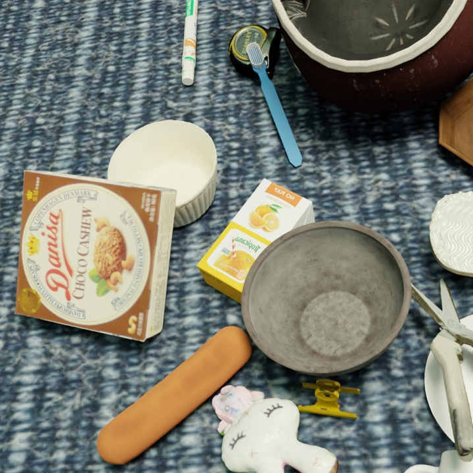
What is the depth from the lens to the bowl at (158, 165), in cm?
64.3
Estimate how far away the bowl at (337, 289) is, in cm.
53.7
